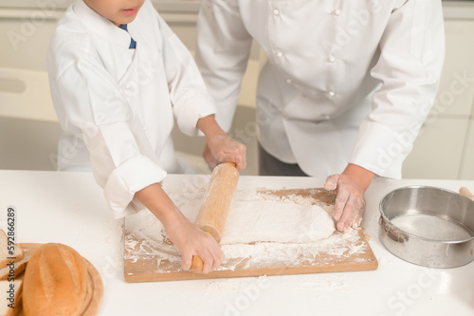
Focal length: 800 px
Is the sleeve cuff @ (x=130, y=184)'s width bigger than 0.2 metres? -> no
the wooden rolling pin, width
Answer in m. -> 0.04 metres
Estimate depth: the wooden rolling pin. Answer in m. -> 1.27 metres
Estimate depth: the sleeve cuff @ (x=130, y=184). Answer in m. -> 1.25 metres
